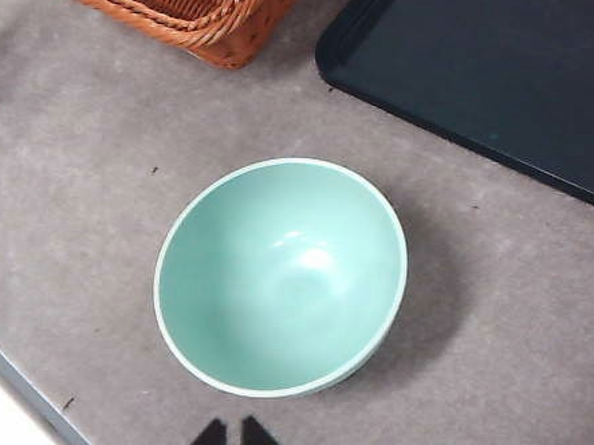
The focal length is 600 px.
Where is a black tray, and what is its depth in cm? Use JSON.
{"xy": [519, 66], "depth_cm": 33.3}
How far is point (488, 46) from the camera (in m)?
0.344
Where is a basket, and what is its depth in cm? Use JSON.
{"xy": [224, 27], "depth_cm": 34.0}
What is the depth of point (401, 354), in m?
0.301
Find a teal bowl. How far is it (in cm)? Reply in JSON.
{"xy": [280, 274], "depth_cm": 33.6}
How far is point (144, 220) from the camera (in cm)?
38.3
